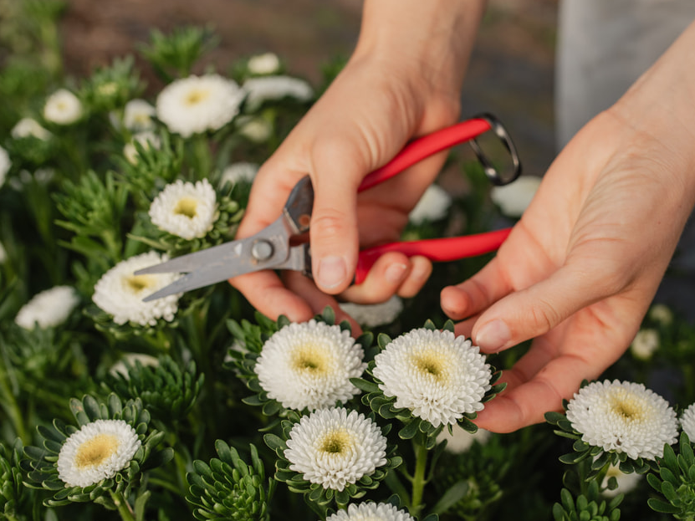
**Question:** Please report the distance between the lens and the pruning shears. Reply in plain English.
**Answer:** Looking through the camera, the pruning shears are about 18.9 inches away.

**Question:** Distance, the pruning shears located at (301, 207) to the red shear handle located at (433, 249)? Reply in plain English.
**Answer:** Going straight from the pruning shears located at (301, 207) to the red shear handle located at (433, 249) covers 2.8 inches.

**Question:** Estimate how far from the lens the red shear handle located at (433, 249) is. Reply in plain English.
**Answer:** Relative to the camera, the red shear handle located at (433, 249) sits at a depth of 19.3 inches.

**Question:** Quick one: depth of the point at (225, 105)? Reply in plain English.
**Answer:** The point at (225, 105) sits 21.1 inches from the camera.

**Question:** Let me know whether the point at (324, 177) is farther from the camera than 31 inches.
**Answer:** No.

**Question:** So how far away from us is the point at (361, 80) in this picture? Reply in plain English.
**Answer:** From the viewpoint of this photo, the point at (361, 80) is 20.6 inches away.

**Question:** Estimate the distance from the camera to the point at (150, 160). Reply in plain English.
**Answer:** The depth of the point at (150, 160) is 19.2 inches.

